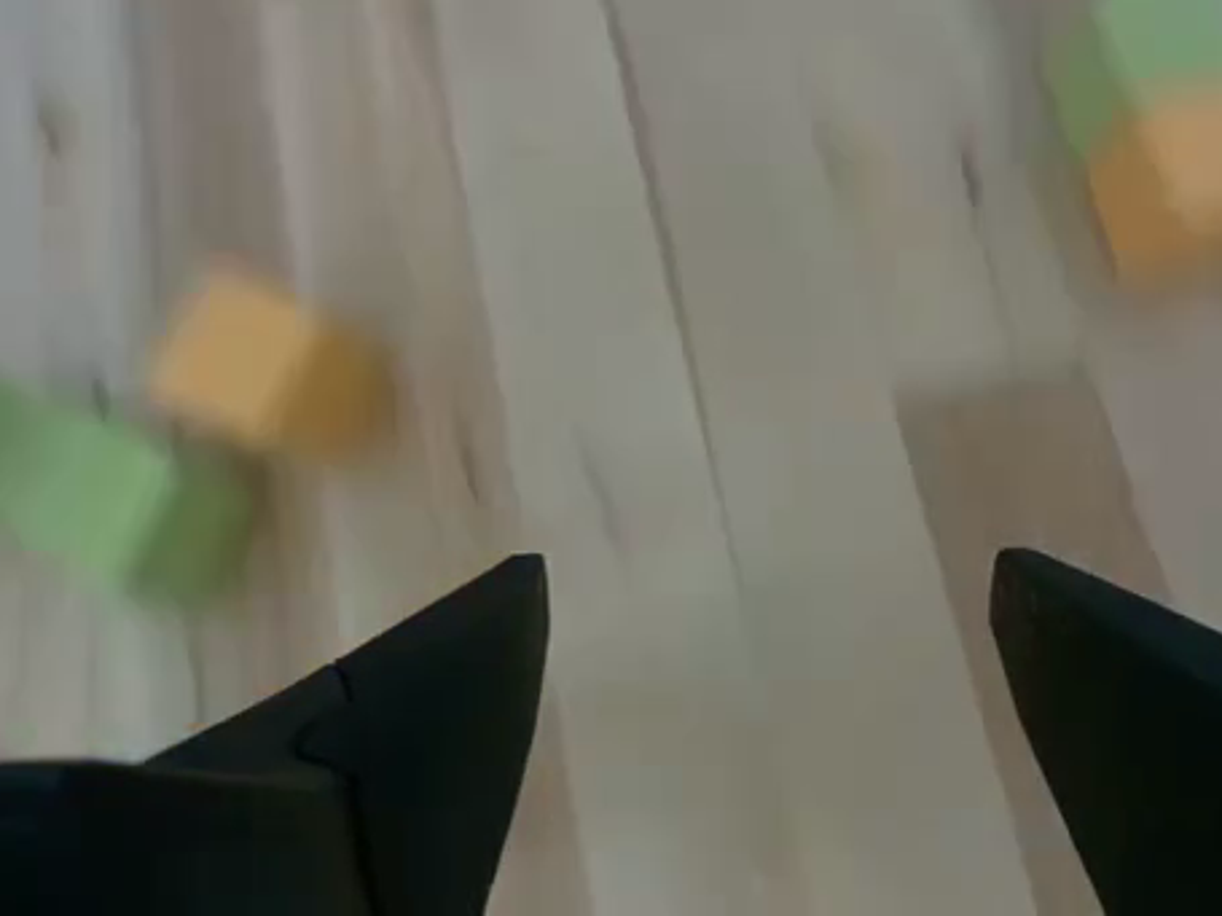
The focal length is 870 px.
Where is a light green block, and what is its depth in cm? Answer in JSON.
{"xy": [130, 509], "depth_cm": 16.9}
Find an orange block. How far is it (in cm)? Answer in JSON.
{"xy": [1199, 173], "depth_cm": 17.6}
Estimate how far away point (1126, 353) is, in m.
0.198
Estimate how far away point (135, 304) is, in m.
0.211
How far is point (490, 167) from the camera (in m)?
0.216
